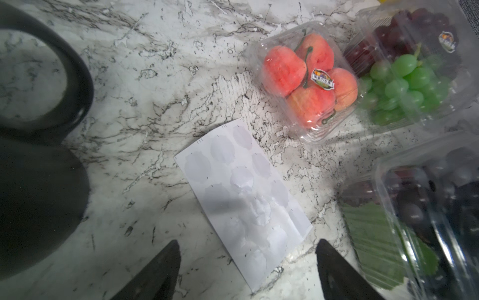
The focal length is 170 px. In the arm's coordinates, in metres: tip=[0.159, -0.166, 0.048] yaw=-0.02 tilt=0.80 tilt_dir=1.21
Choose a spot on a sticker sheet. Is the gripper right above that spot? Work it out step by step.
Sticker sheet: pixel (260, 222)
Going straight down, the gripper lands at: (228, 235)
Offset right in the picture: about 0.028 m
Offset up in the picture: about 0.009 m
Picture right, in the arm's axes = (cos(yaw), sin(yaw)) = (cos(-0.02), sin(-0.02)) = (1.000, -0.020)
Picture up, in the arm's axes = (-sin(yaw), cos(yaw)) = (0.020, 1.000)
Move = offset right * picture right + offset up * picture up = 0.028 * (1.000, -0.020) + 0.009 * (0.020, 1.000) = (0.028, 0.008) m
Goal = tip + move = (0.159, -0.166) + (0.028, 0.008) = (0.187, -0.158) m
Distance to move = sqrt(0.028^2 + 0.008^2) = 0.029 m
Lined up (within 0.02 m)? 0.029 >= 0.02, so no
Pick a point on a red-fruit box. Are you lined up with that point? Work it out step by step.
Red-fruit box: pixel (300, 66)
Going straight down, the gripper lands at: (228, 235)
Offset right in the picture: about 0.051 m
Offset up in the picture: about 0.131 m
Picture right, in the arm's axes = (cos(yaw), sin(yaw)) = (cos(-0.02), sin(-0.02)) = (1.000, -0.020)
Picture up, in the arm's axes = (-sin(yaw), cos(yaw)) = (0.020, 1.000)
Move = offset right * picture right + offset up * picture up = 0.051 * (1.000, -0.020) + 0.131 * (0.020, 1.000) = (0.054, 0.130) m
Goal = tip + move = (0.159, -0.166) + (0.054, 0.130) = (0.213, -0.036) m
Distance to move = sqrt(0.054^2 + 0.130^2) = 0.141 m
Lined up (within 0.02 m)? 0.141 >= 0.02, so no
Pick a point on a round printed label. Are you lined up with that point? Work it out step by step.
Round printed label: pixel (320, 76)
Going straight down, the gripper lands at: (228, 235)
Offset right in the picture: about 0.070 m
Offset up in the picture: about 0.123 m
Picture right, in the arm's axes = (cos(yaw), sin(yaw)) = (cos(-0.02), sin(-0.02)) = (1.000, -0.020)
Picture up, in the arm's axes = (-sin(yaw), cos(yaw)) = (0.020, 1.000)
Move = offset right * picture right + offset up * picture up = 0.070 * (1.000, -0.020) + 0.123 * (0.020, 1.000) = (0.072, 0.122) m
Goal = tip + move = (0.159, -0.166) + (0.072, 0.122) = (0.231, -0.044) m
Distance to move = sqrt(0.072^2 + 0.122^2) = 0.142 m
Lined up (within 0.02 m)? 0.142 >= 0.02, so no
